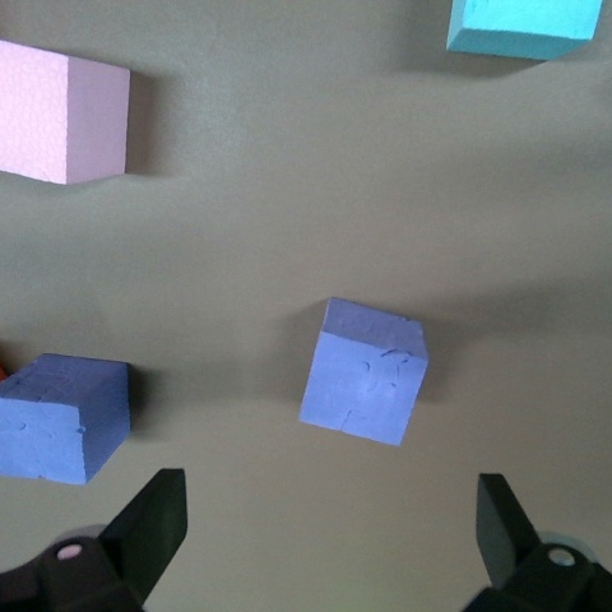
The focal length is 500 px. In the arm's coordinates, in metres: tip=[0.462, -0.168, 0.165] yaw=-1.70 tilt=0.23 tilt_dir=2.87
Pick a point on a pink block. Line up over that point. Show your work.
Pink block: pixel (37, 114)
Going straight down, the gripper lands at: (350, 361)
Gap right in the picture ≈ -0.145 m
Gap up in the picture ≈ 0.130 m
Picture right, in the arm's axes = (cos(yaw), sin(yaw)) = (cos(-1.70), sin(-1.70)) = (-0.129, -0.992)
Picture up, in the arm's axes = (-sin(yaw), cos(yaw)) = (0.992, -0.129)
Move = gap right × picture right + gap up × picture up = -0.145 × (-0.129, -0.992) + 0.130 × (0.992, -0.129) = (0.148, 0.127) m
New position = tip + move = (0.462, -0.168) + (0.148, 0.127) = (0.610, -0.041) m
Distance to move = √(0.148² + 0.127²) = 0.195 m
Lined up to begin with (within 0.02 m)? 0.195 ≥ 0.02, so no
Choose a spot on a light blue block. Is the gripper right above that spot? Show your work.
Light blue block: pixel (369, 364)
Going straight down, the gripper lands at: (350, 361)
Gap right in the picture ≈ 0.009 m
Gap up in the picture ≈ -0.002 m
Picture right, in the arm's axes = (cos(yaw), sin(yaw)) = (cos(-1.70), sin(-1.70)) = (-0.129, -0.992)
Picture up, in the arm's axes = (-sin(yaw), cos(yaw)) = (0.992, -0.129)
Move = gap right × picture right + gap up × picture up = 0.009 × (-0.129, -0.992) + (-0.002) × (0.992, -0.129) = (-0.003, -0.009) m
New position = tip + move = (0.462, -0.168) + (-0.003, -0.009) = (0.459, -0.177) m
Distance to move = √((-0.003)² + (-0.009)²) = 0.009 m
Lined up (within 0.02 m)? 0.009 < 0.02, so yes
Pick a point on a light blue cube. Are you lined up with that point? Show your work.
Light blue cube: pixel (514, 28)
Going straight down, the gripper lands at: (350, 361)
Gap right in the picture ≈ 0.077 m
Gap up in the picture ≈ 0.160 m
Picture right, in the arm's axes = (cos(yaw), sin(yaw)) = (cos(-1.70), sin(-1.70)) = (-0.129, -0.992)
Picture up, in the arm's axes = (-sin(yaw), cos(yaw)) = (0.992, -0.129)
Move = gap right × picture right + gap up × picture up = 0.077 × (-0.129, -0.992) + 0.160 × (0.992, -0.129) = (0.149, -0.097) m
New position = tip + move = (0.462, -0.168) + (0.149, -0.097) = (0.611, -0.265) m
Distance to move = √(0.149² + (-0.097)²) = 0.178 m
Lined up (within 0.02 m)? 0.178 ≥ 0.02, so no
